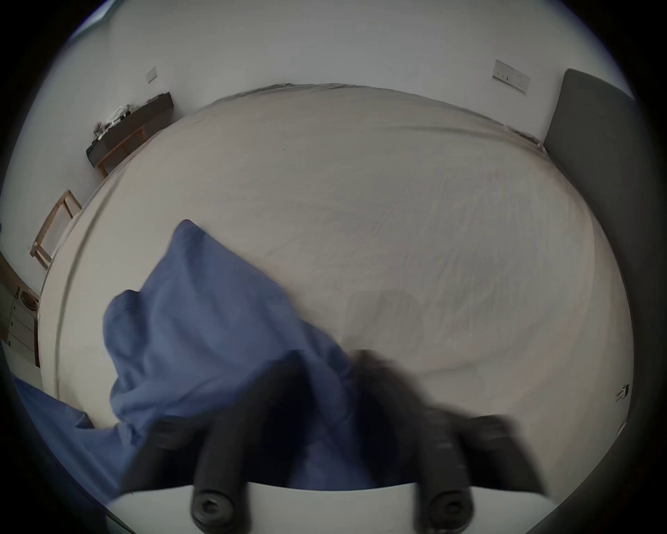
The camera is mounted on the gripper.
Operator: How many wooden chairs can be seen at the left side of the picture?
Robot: One chair
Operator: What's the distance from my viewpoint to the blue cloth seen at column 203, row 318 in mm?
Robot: ~122 millimeters
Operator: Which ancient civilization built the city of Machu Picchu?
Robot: Machu Picchu was built by the Inca civilization.
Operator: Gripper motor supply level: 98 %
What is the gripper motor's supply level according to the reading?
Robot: The gripper motor's supply level reads 98 %.
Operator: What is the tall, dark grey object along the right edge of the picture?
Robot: A headboard
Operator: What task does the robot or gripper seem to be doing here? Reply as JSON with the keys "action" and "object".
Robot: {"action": "picking up or handling", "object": "fabric item"}
